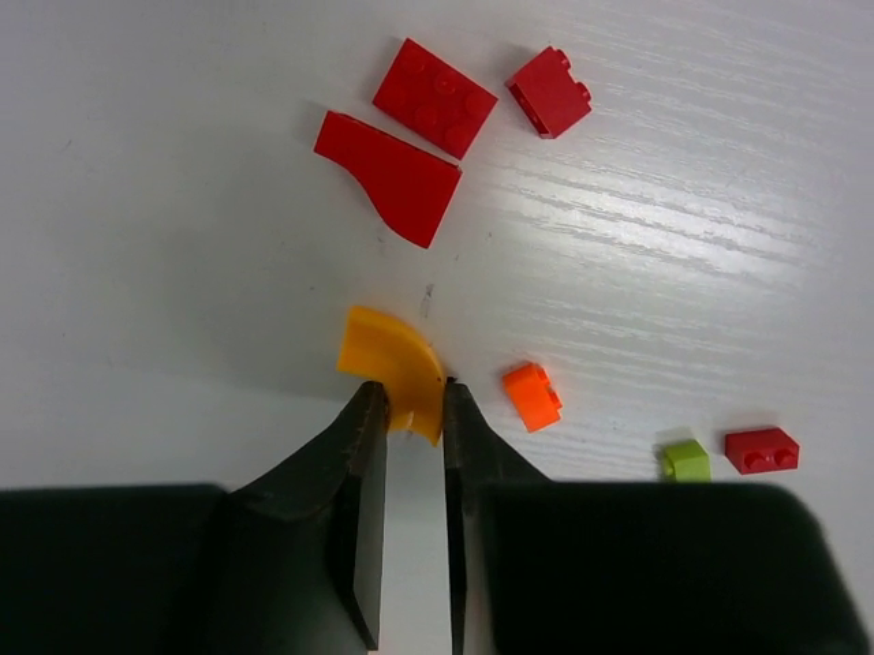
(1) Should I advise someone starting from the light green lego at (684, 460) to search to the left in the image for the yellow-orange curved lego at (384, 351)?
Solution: yes
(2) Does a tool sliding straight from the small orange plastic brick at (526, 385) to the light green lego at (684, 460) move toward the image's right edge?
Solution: yes
